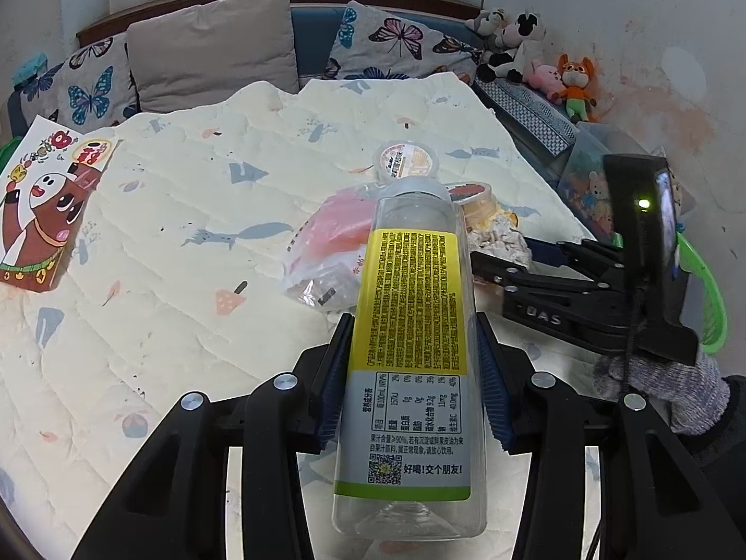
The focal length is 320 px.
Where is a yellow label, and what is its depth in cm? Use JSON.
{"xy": [410, 326], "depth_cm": 10.1}
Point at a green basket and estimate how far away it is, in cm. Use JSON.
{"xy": [685, 249], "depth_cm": 42.3}
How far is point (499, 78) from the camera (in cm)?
120.0
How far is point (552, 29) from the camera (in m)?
1.079
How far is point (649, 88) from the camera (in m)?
0.799
